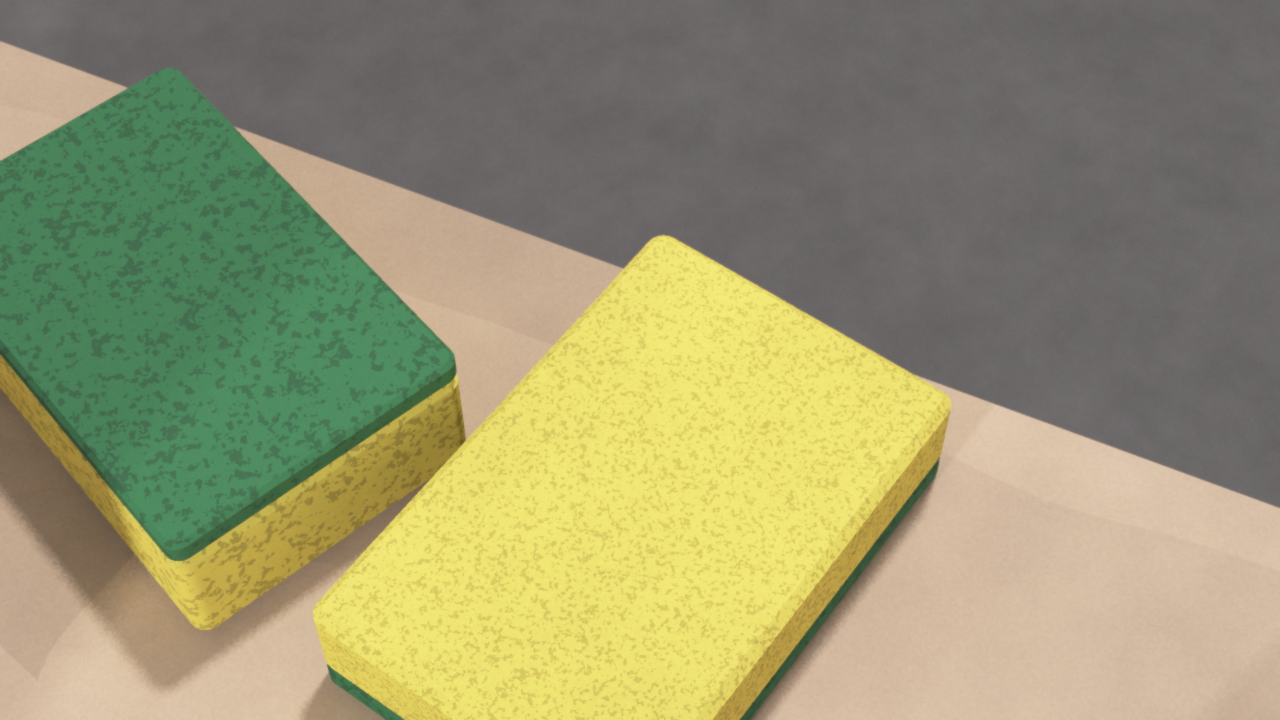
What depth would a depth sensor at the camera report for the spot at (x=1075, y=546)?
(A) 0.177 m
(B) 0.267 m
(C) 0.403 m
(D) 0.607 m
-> C
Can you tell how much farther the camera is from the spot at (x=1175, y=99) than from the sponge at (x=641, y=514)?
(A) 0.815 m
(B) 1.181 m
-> B
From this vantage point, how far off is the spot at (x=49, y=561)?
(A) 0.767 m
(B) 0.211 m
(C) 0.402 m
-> C
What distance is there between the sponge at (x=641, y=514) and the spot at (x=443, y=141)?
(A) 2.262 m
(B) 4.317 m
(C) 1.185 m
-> C
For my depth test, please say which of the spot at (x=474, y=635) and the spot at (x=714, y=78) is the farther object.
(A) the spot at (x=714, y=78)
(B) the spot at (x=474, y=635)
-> A
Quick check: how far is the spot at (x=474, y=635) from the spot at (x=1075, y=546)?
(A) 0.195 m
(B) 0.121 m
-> B
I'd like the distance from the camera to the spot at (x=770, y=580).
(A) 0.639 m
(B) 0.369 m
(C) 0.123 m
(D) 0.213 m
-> B
